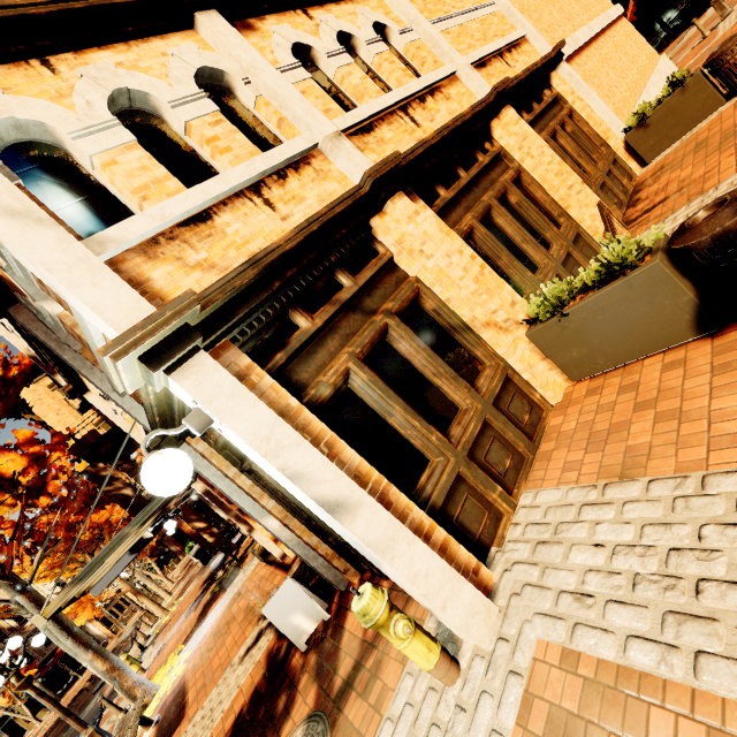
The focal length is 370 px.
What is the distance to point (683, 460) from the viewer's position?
2645 millimetres

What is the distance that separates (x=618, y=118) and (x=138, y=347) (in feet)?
40.6

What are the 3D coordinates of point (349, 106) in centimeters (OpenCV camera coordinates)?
(-26, -359, 504)

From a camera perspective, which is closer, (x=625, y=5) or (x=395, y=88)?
(x=395, y=88)

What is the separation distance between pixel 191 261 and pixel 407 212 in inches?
95.1

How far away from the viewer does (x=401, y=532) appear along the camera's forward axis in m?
2.83

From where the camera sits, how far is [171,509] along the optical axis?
50.2 ft

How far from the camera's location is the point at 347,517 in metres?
2.70

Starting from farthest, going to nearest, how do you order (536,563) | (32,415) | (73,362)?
1. (32,415)
2. (73,362)
3. (536,563)

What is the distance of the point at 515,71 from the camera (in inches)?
296

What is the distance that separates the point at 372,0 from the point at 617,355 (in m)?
6.79

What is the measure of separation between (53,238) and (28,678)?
34.3 ft

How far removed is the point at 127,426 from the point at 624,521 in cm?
927

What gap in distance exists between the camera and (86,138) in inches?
120

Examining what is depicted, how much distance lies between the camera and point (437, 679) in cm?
292

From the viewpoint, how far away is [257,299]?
3.14 metres

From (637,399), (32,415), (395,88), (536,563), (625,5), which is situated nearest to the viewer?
(536,563)

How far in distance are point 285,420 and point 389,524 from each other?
3.73ft

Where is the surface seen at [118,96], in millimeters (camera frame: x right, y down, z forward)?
(-2310, -2512, 3398)

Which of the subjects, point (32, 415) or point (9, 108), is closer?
point (9, 108)

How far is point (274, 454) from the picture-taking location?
2.64m

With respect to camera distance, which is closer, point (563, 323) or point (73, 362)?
point (563, 323)

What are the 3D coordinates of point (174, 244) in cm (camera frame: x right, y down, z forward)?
(-161, -103, 306)
